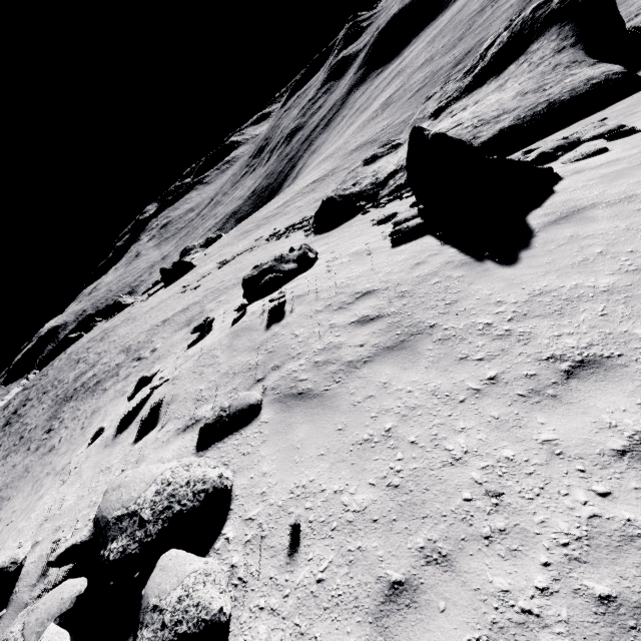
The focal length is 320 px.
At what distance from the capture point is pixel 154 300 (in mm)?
38031

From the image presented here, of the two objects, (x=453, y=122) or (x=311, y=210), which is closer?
(x=453, y=122)

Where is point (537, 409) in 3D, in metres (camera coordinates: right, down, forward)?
(2.19, 0.89, 3.23)

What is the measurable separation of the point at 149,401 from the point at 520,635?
337 inches

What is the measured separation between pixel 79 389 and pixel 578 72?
3807 centimetres

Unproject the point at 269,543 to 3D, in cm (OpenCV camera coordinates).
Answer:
(-52, 228, 327)

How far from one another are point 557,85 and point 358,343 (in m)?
22.9

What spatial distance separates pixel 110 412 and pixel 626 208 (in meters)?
15.5

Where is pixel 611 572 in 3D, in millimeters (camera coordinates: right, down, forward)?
(1906, 1650, 2100)

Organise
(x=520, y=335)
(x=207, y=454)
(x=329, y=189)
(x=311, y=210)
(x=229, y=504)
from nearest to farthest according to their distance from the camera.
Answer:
1. (x=229, y=504)
2. (x=520, y=335)
3. (x=207, y=454)
4. (x=311, y=210)
5. (x=329, y=189)

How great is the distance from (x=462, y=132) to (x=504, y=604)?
78.2ft

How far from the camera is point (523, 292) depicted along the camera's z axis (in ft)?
15.8

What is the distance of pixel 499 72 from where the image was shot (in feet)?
90.7

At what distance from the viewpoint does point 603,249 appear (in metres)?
4.88

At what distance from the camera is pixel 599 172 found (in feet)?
25.0

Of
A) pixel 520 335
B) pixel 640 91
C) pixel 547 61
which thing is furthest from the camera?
pixel 547 61

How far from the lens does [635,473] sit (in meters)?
2.48

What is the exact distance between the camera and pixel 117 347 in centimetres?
2631

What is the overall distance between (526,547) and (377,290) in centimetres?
505

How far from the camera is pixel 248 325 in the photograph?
28.0 feet

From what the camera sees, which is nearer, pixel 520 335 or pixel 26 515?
pixel 520 335

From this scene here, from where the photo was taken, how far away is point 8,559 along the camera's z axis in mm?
4375

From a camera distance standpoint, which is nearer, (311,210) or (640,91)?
(640,91)
